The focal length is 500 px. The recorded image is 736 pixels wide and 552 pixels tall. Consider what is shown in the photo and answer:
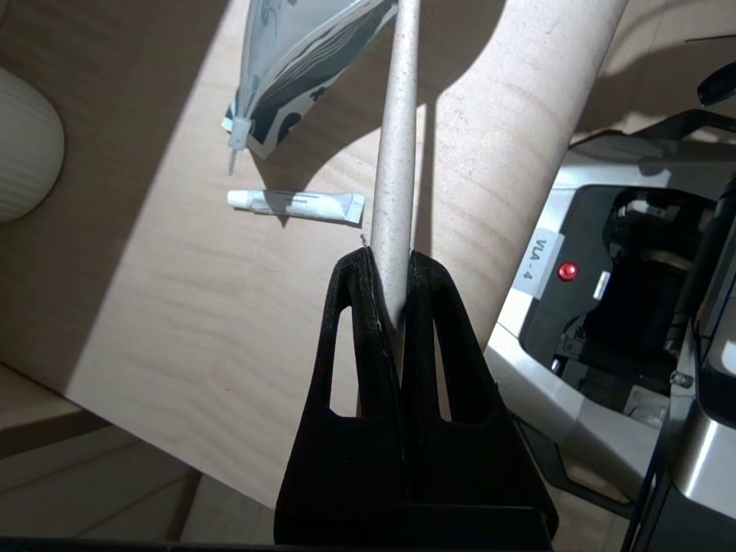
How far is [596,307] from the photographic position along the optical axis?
742mm

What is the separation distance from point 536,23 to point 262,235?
18.2 cm

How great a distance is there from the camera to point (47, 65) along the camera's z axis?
304 millimetres

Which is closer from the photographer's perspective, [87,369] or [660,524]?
[87,369]

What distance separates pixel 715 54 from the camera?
96.9 cm

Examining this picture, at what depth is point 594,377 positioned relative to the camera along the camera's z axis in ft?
2.48

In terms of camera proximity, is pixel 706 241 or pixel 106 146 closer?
pixel 106 146

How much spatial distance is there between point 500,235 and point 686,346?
211 mm

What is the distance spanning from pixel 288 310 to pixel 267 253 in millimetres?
33

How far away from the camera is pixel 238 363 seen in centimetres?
26.6

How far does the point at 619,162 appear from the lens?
738 millimetres

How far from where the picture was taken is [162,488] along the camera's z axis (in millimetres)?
903

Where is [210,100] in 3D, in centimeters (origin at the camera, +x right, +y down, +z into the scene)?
(-9.1, -10.1, 28.5)

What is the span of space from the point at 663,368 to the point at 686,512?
0.50m

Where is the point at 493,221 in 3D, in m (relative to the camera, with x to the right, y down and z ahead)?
(0.064, -0.028, 0.259)

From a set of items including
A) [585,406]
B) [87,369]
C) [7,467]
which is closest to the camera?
[7,467]

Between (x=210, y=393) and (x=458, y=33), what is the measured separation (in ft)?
0.77

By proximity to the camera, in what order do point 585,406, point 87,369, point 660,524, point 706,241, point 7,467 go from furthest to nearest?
point 585,406 → point 706,241 → point 660,524 → point 87,369 → point 7,467

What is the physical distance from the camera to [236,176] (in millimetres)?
278

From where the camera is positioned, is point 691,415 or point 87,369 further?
point 691,415

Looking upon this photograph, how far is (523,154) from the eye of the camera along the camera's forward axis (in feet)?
0.86

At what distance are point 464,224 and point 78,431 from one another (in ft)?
0.81

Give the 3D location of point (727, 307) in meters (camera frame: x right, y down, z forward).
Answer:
(0.237, 0.021, 0.337)
